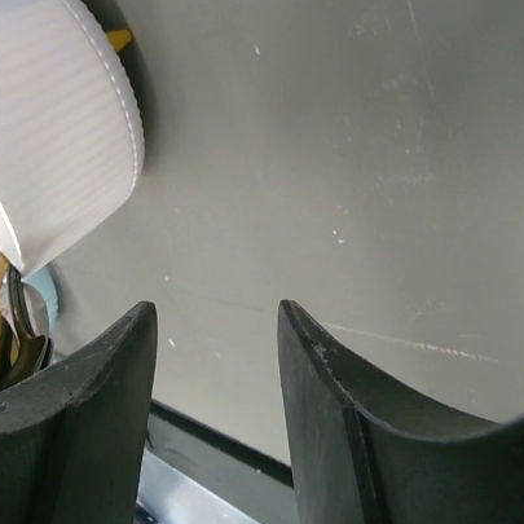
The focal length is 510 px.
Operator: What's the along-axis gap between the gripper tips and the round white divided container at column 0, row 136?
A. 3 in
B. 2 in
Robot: A. 3 in
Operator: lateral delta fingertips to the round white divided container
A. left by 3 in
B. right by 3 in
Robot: A. left by 3 in
